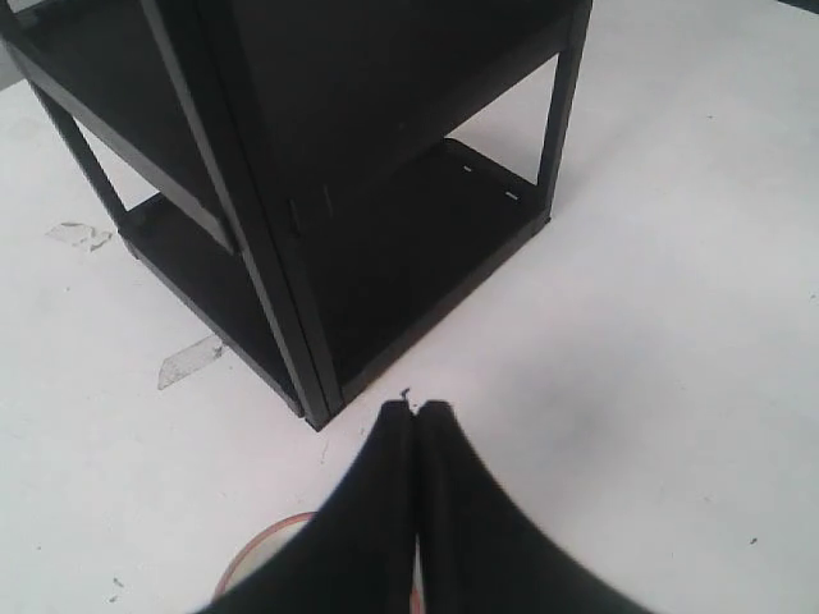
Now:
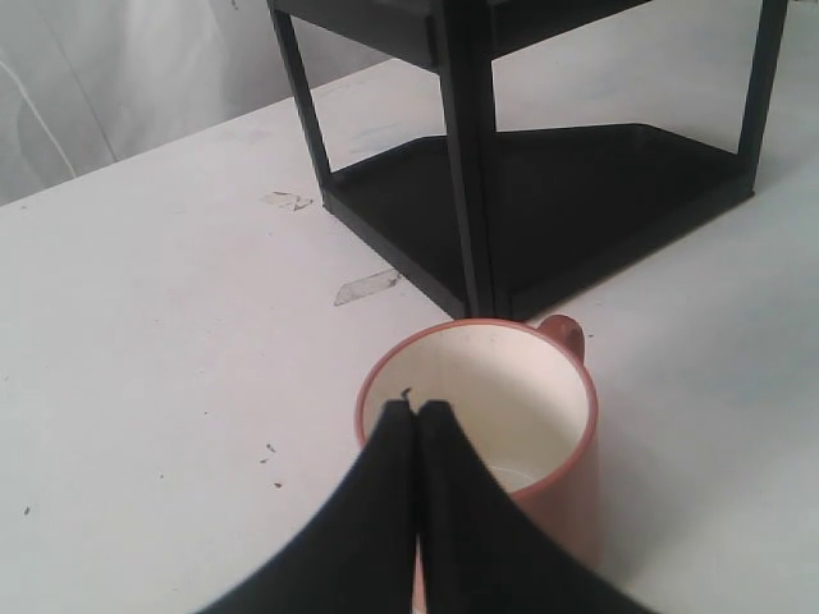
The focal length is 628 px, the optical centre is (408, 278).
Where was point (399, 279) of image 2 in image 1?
[225, 348]
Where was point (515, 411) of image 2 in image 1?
hidden
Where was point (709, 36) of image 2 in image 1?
out of view
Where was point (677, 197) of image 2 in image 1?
[484, 239]
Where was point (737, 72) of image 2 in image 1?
hidden
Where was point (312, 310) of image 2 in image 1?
[135, 398]
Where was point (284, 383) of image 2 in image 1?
[117, 504]
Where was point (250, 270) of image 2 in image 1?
[52, 345]
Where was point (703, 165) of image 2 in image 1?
[505, 194]
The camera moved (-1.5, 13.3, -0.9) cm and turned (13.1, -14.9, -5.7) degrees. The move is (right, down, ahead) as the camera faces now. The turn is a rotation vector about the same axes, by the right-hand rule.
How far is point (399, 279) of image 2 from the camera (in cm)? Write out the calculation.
Same point in image 1: (225, 348)
Lens distortion: small
Corrected for the turn = (225, 348) rotated by (-13.1, 14.9, 5.7) degrees = (376, 483)
Disparity in y = 483 - 279 = 204 px
Pixels from centre = 483 - 278 = 205 px
Depth = (focal length * move down - pixels from centre * move ahead) / disparity = (628 * 13.3 - 205 * (-0.9)) / 204 = (8352.4 - (-184.5)) / 204 = 8536.9 / 204 = 41.8 cm
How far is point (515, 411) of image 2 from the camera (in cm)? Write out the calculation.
Same point in image 1: hidden, so can't triangulate
Estimated depth ~ 24.9 cm
